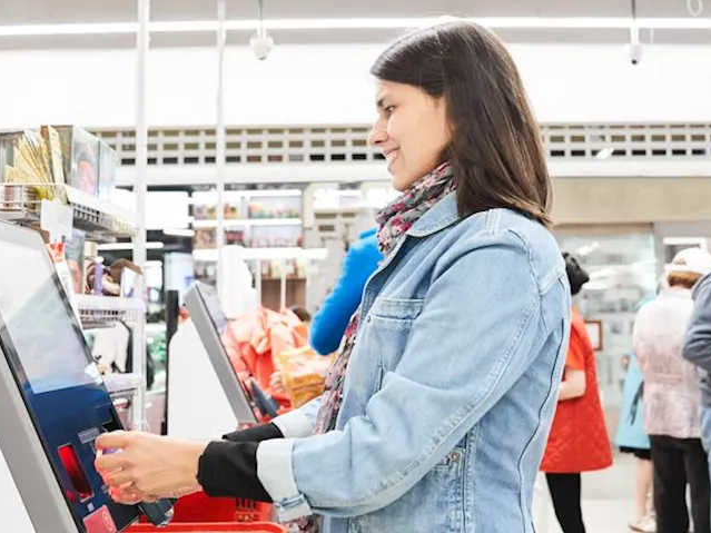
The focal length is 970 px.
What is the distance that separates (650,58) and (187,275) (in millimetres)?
4692

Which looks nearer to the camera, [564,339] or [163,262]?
[564,339]

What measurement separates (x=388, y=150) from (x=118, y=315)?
1.18 metres

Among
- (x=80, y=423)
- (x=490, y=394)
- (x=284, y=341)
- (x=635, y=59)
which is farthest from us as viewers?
(x=635, y=59)

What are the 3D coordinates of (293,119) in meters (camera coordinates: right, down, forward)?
(-0.56, -1.34, 8.91)

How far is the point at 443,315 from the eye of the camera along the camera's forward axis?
3.82 ft

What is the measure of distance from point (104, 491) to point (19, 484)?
133 mm

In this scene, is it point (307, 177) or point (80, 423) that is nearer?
point (80, 423)

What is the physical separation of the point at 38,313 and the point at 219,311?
1.49 m

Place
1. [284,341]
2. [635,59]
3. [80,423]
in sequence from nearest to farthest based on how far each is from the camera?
1. [80,423]
2. [284,341]
3. [635,59]

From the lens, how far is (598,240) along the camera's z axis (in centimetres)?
920

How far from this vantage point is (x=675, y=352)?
4857 mm

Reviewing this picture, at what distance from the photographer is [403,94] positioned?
1335 mm

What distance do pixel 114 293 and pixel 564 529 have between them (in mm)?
2783

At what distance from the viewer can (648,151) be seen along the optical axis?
8.83 metres

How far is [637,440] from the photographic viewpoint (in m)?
5.74

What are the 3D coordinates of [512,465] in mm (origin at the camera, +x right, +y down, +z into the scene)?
(199, 252, 1225)

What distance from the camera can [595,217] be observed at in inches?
353

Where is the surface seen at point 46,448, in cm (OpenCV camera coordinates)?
(-40, 24, 130)

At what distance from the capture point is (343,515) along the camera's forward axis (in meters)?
1.19

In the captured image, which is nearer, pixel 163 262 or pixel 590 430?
pixel 590 430

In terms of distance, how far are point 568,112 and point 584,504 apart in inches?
138

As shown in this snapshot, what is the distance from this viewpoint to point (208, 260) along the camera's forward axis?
29.7ft
